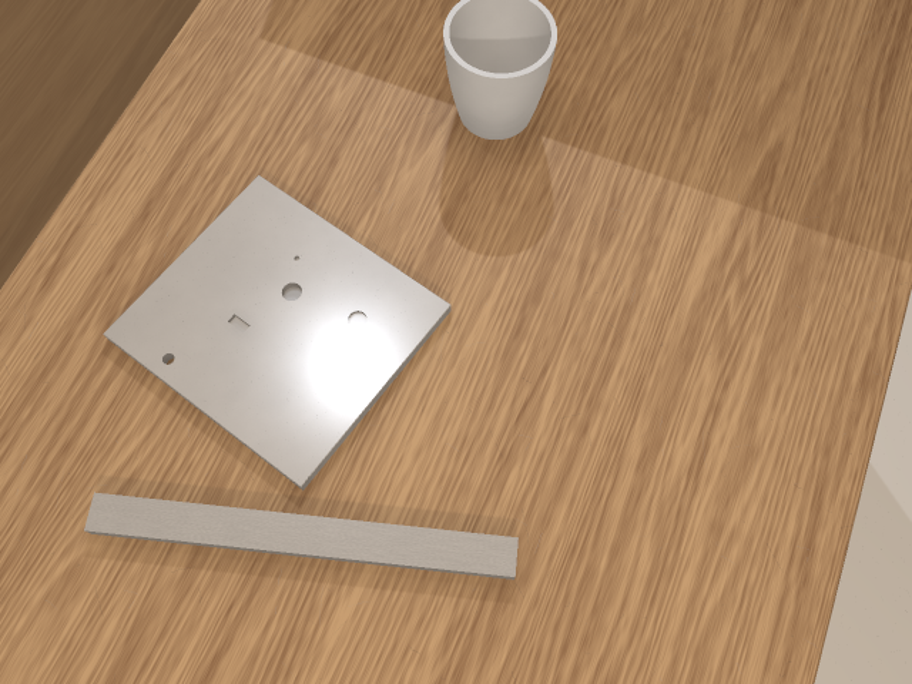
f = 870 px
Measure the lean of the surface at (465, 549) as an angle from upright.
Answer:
90°
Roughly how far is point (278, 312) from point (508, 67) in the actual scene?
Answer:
10.9 inches
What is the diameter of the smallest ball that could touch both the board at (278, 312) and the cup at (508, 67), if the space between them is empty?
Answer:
5.3 inches
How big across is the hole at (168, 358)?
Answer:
0.3 inches
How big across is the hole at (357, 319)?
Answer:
0.5 inches
